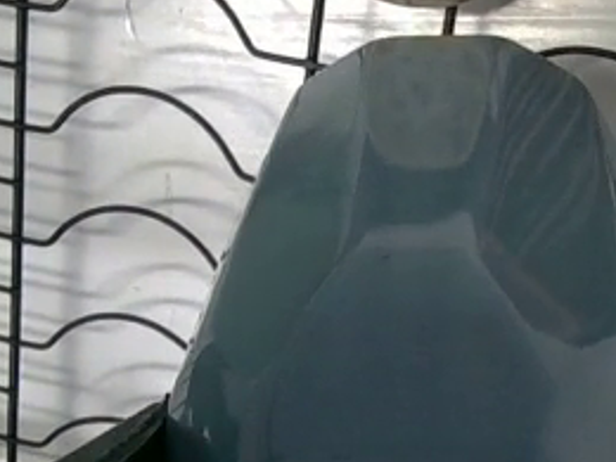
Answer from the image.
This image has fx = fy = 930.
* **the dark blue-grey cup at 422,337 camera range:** 11.3cm.
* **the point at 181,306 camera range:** 31.6cm.
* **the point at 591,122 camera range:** 16.5cm.
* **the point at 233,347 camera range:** 12.3cm.
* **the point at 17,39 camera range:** 31.3cm.
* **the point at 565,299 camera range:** 11.9cm.
